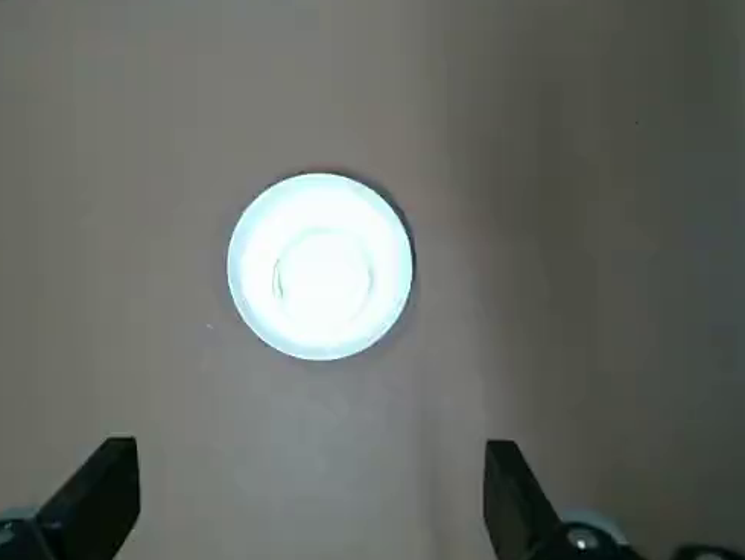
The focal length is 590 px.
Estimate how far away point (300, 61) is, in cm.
60.0
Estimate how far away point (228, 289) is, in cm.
61.6
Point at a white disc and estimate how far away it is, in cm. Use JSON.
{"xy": [321, 271], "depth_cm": 60.3}
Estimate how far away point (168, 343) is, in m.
0.624
